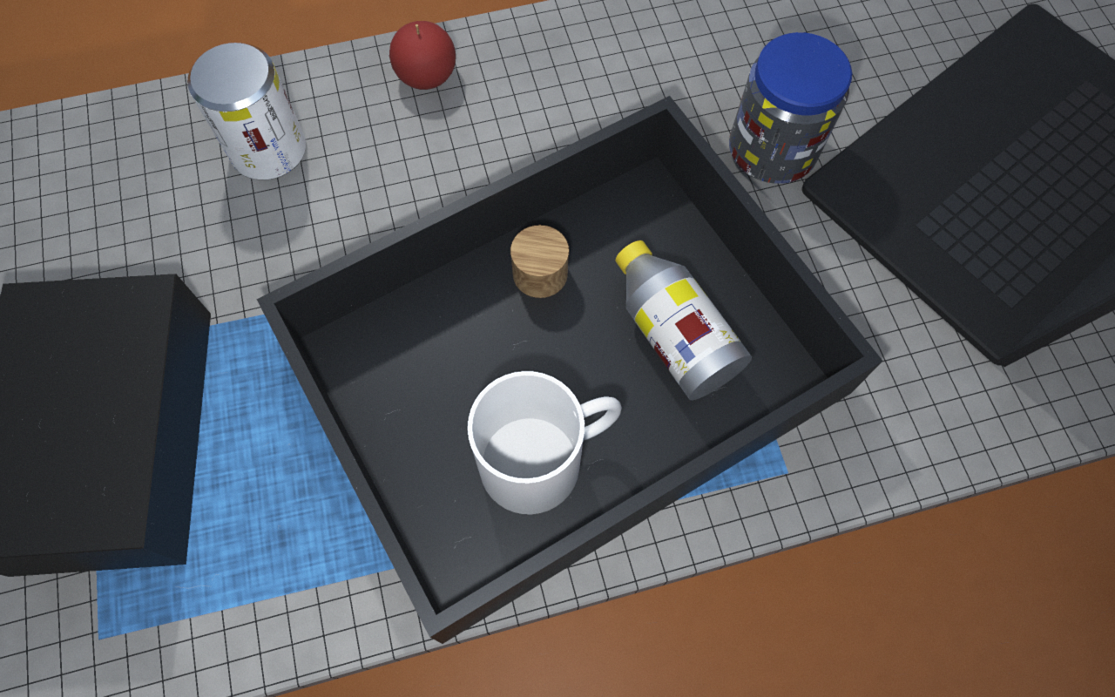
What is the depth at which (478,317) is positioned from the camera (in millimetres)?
750

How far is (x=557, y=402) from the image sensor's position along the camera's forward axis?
649mm

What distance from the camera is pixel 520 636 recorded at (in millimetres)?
1320

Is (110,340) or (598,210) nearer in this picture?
(110,340)

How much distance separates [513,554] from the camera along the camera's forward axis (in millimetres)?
670

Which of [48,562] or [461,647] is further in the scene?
[461,647]

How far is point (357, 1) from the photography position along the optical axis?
1.824m

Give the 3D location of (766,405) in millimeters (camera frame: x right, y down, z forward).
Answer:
(179, 49, 720)

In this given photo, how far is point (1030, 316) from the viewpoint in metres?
0.745

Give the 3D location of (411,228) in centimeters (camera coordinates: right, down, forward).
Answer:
(-12.2, -10.0, 70.2)

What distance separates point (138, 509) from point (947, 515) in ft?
4.101

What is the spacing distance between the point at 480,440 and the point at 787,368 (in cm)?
27.7

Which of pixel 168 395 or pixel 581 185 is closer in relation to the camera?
pixel 168 395

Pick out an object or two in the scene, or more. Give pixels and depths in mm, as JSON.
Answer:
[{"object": "cylinder", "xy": [539, 260], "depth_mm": 725}, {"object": "box", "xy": [98, 422], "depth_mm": 632}]

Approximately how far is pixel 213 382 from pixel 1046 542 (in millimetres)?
1316

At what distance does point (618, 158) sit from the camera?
0.779 m

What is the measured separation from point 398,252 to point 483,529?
0.241 m

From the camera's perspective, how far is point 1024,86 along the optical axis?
0.845 meters
